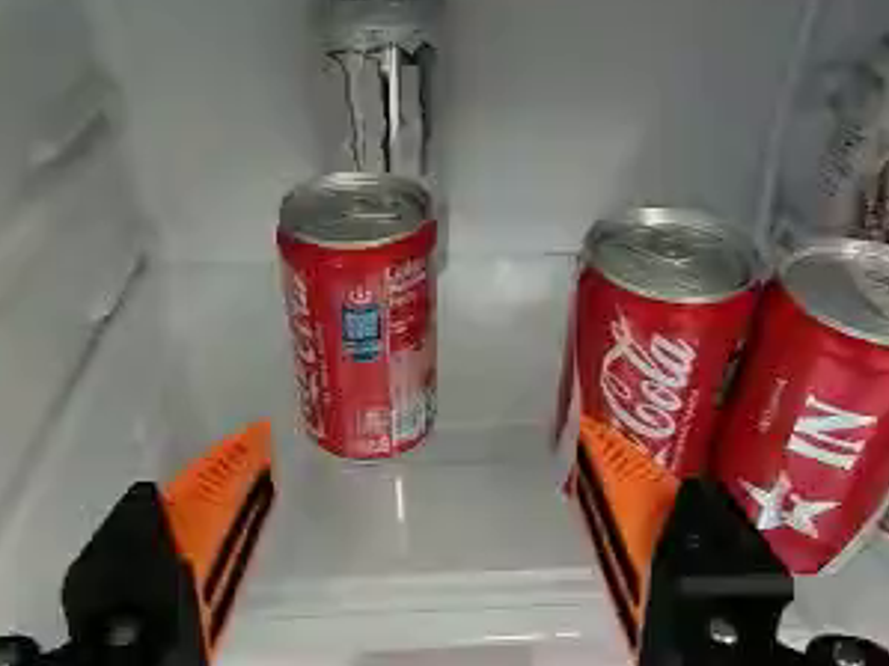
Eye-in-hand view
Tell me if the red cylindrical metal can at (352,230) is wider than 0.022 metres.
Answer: yep
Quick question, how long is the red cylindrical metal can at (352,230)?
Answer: 0.109 metres
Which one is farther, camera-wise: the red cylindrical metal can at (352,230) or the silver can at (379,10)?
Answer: the silver can
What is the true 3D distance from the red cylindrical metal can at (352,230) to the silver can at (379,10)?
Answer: 0.117 metres
